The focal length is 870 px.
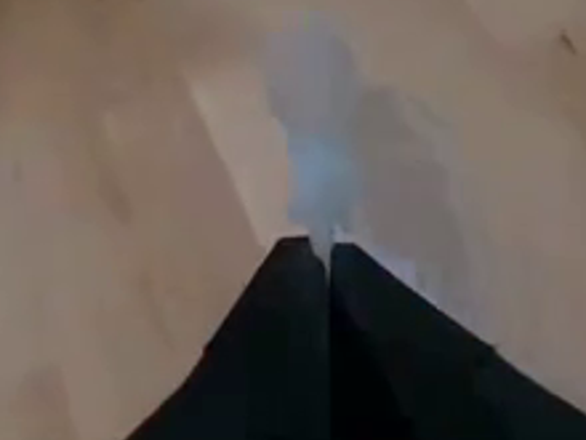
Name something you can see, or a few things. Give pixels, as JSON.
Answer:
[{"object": "bag", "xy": [318, 142]}]

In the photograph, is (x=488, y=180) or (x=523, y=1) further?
(x=523, y=1)

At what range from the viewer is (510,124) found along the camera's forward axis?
13.45 inches

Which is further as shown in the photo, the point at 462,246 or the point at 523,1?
the point at 523,1

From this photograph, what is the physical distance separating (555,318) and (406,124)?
10.2 cm

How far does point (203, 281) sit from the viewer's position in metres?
0.33

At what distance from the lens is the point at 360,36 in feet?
1.27

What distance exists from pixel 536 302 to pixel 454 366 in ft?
0.77

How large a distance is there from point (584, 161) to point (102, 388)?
0.20 metres

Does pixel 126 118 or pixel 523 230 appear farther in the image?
pixel 126 118

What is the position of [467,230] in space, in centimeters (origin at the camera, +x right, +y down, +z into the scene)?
(6.3, 0.3, 31.9)

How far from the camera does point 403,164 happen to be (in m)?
0.34

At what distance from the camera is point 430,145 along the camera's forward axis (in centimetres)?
34.5

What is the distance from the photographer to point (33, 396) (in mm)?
322

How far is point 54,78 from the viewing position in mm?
421

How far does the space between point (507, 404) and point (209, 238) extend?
0.28 metres

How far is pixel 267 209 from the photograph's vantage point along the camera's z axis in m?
0.35

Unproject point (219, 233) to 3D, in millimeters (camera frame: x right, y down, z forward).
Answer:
(-29, 5, 344)
